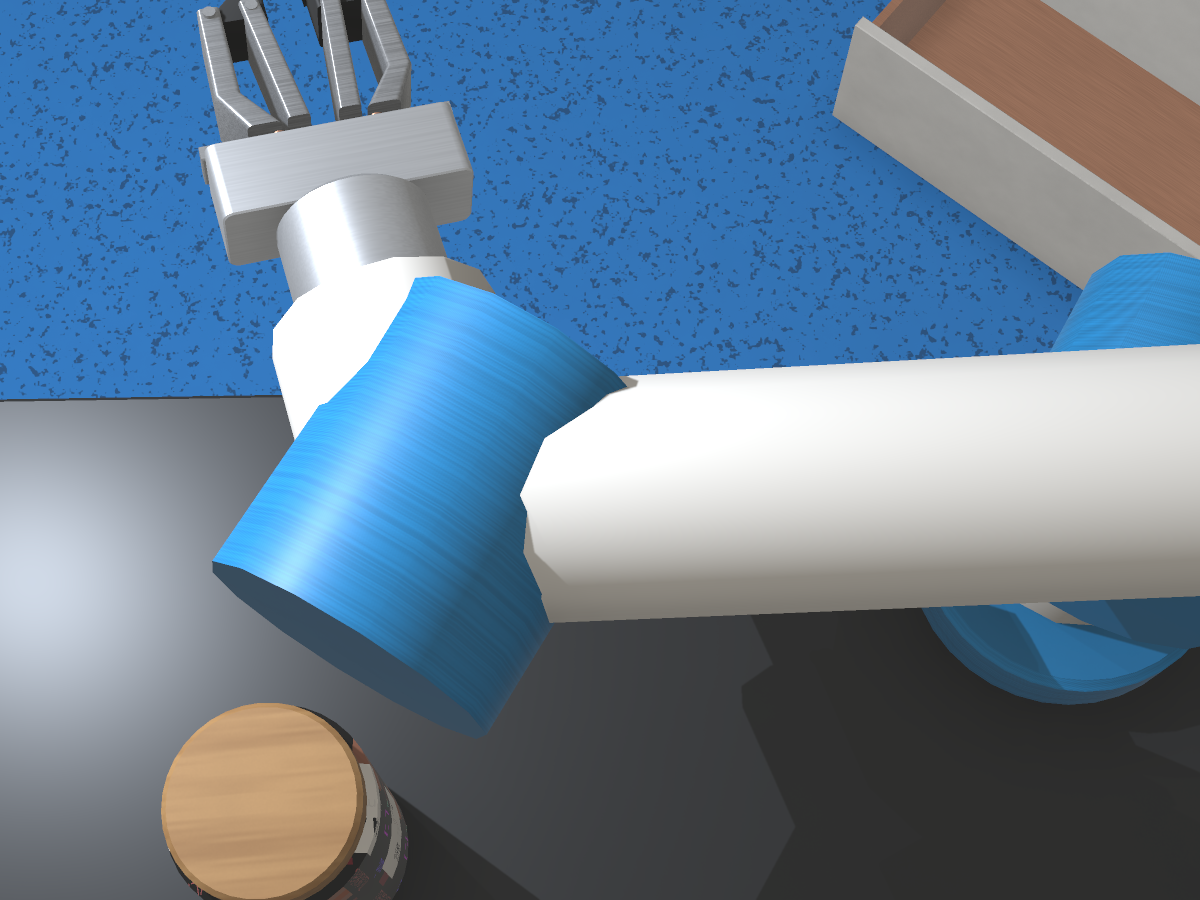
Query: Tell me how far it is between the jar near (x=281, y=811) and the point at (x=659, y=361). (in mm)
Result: 1058
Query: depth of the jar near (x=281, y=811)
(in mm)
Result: 610
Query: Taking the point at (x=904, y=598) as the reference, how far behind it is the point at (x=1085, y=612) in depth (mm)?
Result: 145
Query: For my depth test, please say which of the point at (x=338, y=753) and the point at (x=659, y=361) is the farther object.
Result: point at (x=659, y=361)
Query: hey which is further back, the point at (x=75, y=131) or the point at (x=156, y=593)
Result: point at (x=75, y=131)
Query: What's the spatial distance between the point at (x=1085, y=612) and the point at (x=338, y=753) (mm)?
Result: 282
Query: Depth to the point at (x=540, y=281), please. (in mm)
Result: 1661
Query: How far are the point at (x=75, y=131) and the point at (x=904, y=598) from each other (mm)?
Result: 1371
